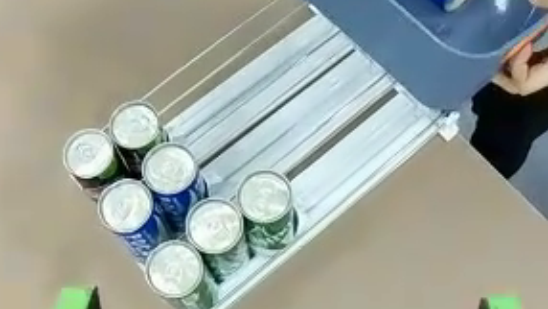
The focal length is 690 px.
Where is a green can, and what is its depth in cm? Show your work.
Position in the image: (265, 194)
Endpoints: (244, 217), (293, 207)
Apparent span = sqrt((293 - 244)^2 + (217 - 207)^2) = 50 px
True span ≈ 4.5 cm
Distance from the camera = focal length * true span / apparent span = 690 * 4.5 / 50 = 62.1 cm
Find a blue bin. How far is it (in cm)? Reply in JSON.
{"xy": [439, 54], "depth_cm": 54.1}
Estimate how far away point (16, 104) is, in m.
0.827
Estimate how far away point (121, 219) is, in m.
0.614
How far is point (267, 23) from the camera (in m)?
0.860
